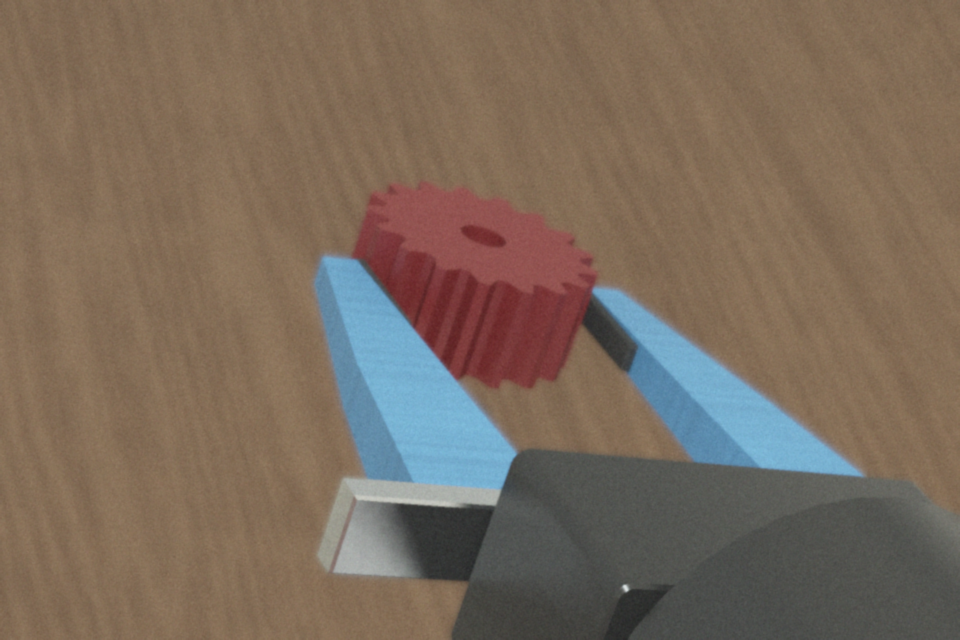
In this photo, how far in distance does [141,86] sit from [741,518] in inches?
79.03

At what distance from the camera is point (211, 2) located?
254.9 cm

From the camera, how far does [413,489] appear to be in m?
0.460

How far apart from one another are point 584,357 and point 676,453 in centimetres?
11.5

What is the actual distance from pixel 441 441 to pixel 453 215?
0.281 feet

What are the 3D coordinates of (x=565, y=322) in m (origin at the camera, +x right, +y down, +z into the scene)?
(0.015, 0.000, 0.549)

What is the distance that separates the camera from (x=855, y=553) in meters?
0.422

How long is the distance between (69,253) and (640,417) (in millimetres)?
434

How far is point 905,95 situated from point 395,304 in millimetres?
2176

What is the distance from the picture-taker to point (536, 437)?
2192 millimetres

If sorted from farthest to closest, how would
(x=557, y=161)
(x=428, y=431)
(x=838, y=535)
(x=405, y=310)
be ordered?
(x=557, y=161)
(x=405, y=310)
(x=428, y=431)
(x=838, y=535)

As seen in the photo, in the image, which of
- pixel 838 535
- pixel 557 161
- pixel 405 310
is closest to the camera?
pixel 838 535

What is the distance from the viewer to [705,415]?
0.527 m

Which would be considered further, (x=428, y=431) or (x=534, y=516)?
(x=428, y=431)

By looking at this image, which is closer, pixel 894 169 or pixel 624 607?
pixel 624 607

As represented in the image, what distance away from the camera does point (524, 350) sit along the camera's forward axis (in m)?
0.546

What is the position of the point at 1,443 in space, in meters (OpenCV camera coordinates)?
(-0.322, 0.083, 2.068)

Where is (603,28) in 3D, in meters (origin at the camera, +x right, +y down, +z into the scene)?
(0.107, -0.251, 2.647)

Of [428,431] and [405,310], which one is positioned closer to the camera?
[428,431]

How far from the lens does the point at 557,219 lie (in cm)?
240.9

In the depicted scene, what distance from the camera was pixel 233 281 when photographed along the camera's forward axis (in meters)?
2.260

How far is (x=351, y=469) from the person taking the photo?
2.122 meters
